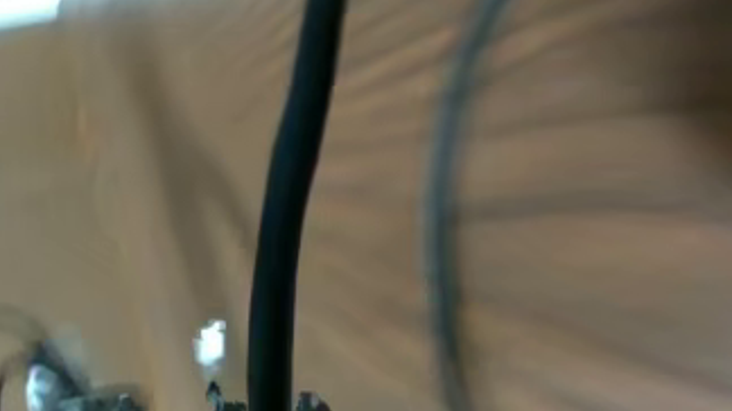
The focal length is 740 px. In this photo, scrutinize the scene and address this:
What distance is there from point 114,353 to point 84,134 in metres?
0.300

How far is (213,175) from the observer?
1.108 ft

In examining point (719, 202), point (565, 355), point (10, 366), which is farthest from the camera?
point (10, 366)

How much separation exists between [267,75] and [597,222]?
14.3cm

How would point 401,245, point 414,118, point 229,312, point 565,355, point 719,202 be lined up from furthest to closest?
point 229,312, point 401,245, point 414,118, point 565,355, point 719,202

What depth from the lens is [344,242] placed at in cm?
21.6

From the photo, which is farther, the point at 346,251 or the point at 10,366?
the point at 10,366

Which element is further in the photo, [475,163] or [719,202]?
[475,163]

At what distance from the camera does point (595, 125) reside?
115 millimetres

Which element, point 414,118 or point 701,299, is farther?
point 414,118

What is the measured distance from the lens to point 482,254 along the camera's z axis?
0.151 m

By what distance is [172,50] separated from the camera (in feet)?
1.159

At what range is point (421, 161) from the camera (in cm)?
16.3

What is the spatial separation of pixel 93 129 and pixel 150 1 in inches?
18.46

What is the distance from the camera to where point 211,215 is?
1.198 ft

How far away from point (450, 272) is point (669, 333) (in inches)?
2.27

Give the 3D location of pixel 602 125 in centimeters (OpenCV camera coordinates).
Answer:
(3.4, -1.2, 11.4)

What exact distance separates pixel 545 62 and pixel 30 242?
93.4 centimetres

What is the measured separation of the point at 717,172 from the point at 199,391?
50.6 centimetres

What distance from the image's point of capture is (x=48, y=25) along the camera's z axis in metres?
0.940

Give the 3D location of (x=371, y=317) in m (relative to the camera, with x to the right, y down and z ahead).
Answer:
(0.001, 0.032, 0.210)

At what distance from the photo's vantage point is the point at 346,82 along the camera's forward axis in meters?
0.187

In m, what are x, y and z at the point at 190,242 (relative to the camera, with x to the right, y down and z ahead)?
(-0.107, 0.023, 0.435)
